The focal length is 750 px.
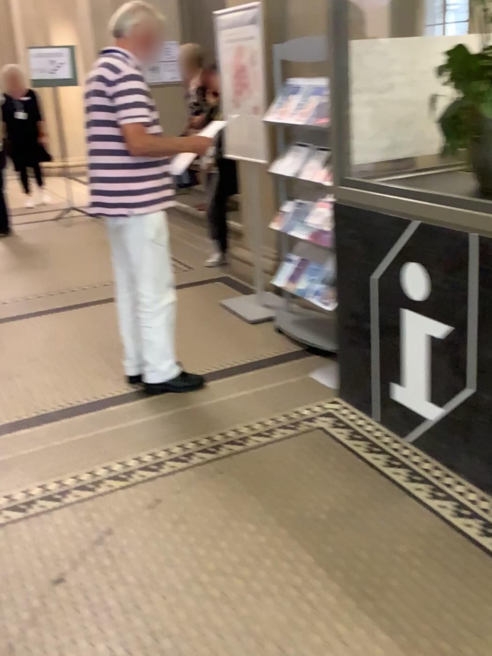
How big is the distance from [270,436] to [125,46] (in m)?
1.79

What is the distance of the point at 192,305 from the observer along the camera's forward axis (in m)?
4.94

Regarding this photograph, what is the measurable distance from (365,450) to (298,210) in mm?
1644

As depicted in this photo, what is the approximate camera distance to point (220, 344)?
425cm

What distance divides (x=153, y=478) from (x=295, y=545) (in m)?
0.70

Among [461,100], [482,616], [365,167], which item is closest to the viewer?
[482,616]

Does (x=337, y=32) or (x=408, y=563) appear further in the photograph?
(x=337, y=32)

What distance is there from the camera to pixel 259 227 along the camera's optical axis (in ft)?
14.6

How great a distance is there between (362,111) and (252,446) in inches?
58.0

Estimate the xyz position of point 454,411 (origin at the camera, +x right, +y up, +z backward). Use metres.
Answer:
(0.76, -0.30, -2.74)

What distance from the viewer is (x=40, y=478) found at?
2.98 metres

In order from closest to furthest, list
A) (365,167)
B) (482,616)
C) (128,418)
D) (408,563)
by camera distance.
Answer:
(482,616), (408,563), (365,167), (128,418)

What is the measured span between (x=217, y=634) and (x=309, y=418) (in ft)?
4.34

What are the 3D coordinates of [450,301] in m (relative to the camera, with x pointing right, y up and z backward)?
(0.72, 0.09, -2.64)

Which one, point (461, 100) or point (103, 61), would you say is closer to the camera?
point (461, 100)

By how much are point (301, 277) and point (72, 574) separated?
2219mm

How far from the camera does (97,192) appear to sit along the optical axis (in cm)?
333

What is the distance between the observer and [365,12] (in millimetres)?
3733

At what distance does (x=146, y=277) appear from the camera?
3.55 meters

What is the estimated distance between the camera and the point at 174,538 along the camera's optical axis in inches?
100.0

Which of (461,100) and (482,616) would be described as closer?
(482,616)

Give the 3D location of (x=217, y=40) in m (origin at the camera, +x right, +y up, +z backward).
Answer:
(-0.18, 1.75, -4.50)

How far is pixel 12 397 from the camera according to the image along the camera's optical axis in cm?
376
